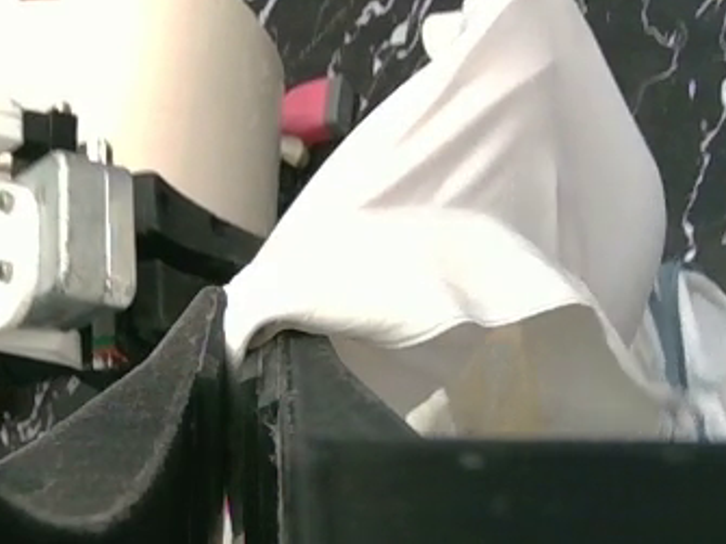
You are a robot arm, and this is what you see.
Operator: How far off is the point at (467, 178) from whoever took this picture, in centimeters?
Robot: 15 cm
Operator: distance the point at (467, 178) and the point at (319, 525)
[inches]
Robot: 5 in
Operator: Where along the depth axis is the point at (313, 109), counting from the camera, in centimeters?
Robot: 65 cm
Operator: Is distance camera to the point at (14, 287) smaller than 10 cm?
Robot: no
